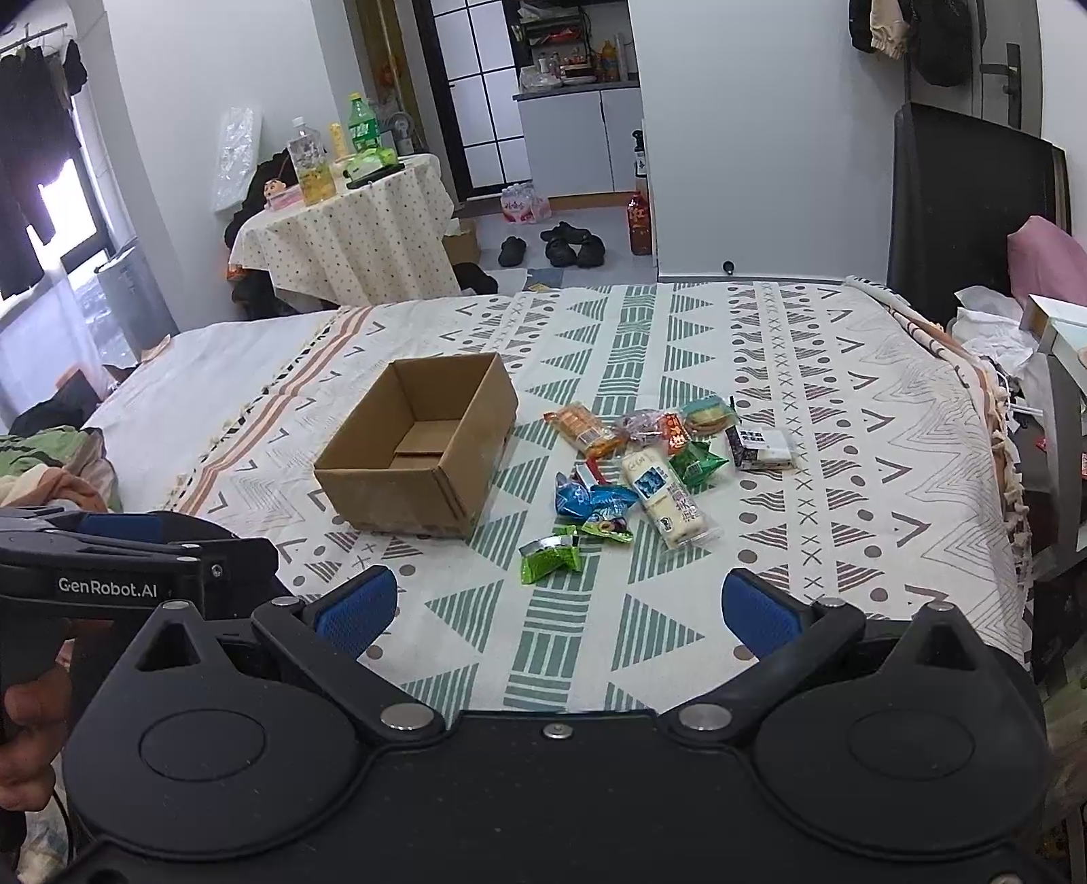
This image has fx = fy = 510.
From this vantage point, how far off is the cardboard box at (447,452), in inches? About 17.2 inches.
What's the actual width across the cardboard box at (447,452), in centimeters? About 18.1 centimeters.
